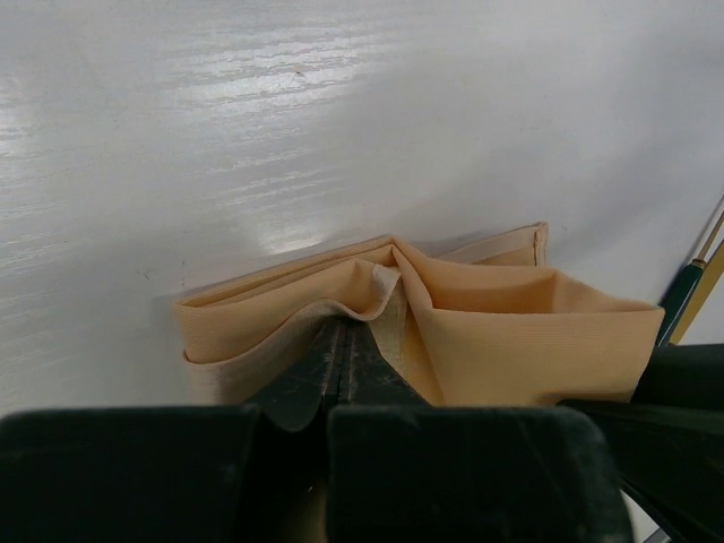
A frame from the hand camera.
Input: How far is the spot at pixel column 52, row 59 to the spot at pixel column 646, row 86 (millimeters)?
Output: 224mm
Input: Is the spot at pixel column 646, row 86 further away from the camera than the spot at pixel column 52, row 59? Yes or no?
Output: yes
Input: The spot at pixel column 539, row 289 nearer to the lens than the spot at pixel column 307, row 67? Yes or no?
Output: no
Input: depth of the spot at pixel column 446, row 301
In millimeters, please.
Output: 150mm
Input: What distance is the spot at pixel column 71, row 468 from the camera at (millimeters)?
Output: 31mm
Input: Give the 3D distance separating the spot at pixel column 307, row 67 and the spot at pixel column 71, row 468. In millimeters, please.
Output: 115mm
